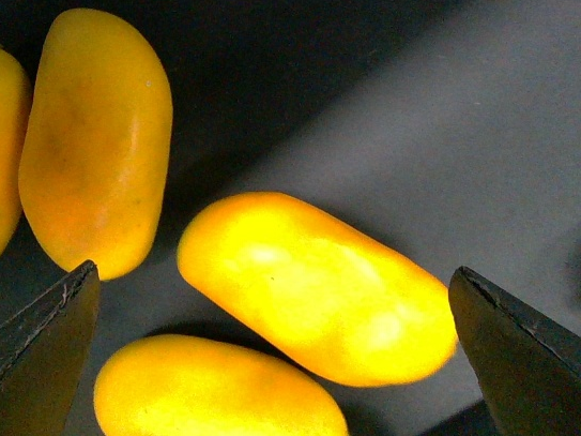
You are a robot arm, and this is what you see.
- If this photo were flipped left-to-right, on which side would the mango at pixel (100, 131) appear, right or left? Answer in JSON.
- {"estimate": "right"}
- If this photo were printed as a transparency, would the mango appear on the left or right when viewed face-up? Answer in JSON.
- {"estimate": "left"}
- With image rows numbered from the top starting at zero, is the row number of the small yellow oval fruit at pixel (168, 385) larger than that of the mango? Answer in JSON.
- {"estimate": "yes"}
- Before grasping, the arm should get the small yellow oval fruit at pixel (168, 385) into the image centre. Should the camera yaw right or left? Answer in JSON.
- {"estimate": "left"}
